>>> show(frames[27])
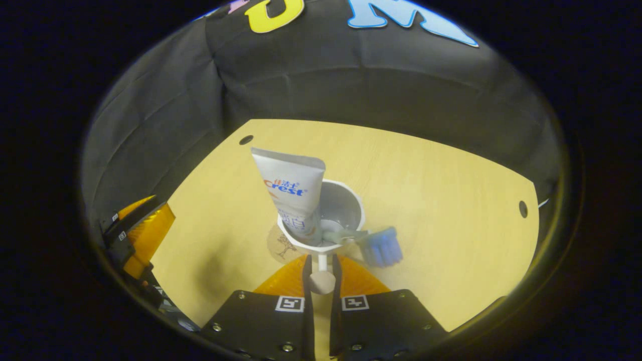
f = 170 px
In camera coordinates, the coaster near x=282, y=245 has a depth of 24 centimetres.
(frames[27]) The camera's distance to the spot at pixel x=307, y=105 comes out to 48 centimetres.
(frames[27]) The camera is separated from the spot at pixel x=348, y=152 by 33 centimetres.
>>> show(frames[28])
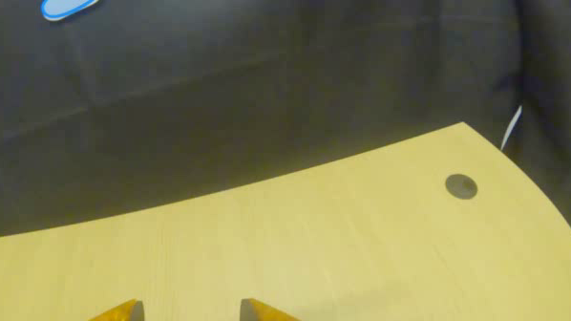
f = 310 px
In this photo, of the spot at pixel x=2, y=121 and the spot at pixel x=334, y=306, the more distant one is the spot at pixel x=2, y=121.
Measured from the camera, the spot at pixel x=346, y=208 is 42 centimetres away.
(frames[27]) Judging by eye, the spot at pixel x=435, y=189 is 24 centimetres from the camera.
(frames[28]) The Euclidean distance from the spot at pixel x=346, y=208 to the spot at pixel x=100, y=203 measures 42 centimetres.
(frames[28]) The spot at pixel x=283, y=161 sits 54 centimetres from the camera.
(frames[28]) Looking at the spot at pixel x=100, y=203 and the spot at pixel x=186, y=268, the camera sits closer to the spot at pixel x=186, y=268.
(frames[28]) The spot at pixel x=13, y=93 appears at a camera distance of 34 centimetres.
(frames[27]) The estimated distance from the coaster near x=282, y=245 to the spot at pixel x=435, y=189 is 29 centimetres.
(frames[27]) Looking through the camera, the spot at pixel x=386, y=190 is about 26 centimetres away.
